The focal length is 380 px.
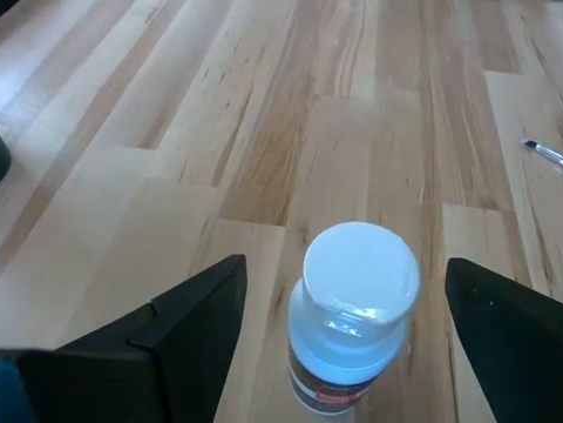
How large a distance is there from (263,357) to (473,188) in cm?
15.8

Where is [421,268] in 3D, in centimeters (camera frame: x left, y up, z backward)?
(-7.4, -3.0, -19.4)

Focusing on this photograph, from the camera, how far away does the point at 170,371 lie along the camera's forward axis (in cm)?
6.4

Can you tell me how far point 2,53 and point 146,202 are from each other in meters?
0.203

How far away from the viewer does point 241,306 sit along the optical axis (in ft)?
0.331

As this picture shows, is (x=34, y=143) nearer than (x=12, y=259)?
No

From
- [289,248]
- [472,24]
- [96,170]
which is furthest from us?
[472,24]

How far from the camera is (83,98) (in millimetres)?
279

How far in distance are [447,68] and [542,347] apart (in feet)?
0.933

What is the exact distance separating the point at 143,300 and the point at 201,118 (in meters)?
0.131

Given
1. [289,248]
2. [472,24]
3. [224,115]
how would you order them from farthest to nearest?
[472,24] → [224,115] → [289,248]

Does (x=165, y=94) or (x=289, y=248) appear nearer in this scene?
(x=289, y=248)

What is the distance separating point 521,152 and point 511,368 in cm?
21.5

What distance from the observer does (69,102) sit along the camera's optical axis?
0.277m

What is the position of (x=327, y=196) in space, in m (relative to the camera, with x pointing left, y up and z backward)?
(-0.028, 0.009, -0.223)

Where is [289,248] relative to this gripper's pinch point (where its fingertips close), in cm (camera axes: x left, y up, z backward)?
(1.5, 0.0, -9.6)

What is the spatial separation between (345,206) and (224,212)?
2.72 inches

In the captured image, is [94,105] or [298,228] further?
[94,105]

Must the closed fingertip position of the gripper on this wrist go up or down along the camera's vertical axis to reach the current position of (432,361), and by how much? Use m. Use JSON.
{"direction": "down", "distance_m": 0.048}

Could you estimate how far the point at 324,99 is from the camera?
275 millimetres

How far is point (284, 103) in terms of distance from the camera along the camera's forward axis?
0.272m

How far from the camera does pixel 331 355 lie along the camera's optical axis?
0.096m

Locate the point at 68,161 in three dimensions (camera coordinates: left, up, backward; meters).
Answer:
(0.130, 0.031, -0.244)

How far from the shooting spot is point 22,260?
20.4cm

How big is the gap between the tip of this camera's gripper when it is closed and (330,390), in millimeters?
35

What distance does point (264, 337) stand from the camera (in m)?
0.176

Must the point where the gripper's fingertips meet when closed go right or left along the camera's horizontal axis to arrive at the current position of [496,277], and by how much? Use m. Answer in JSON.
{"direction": "right", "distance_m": 0.031}
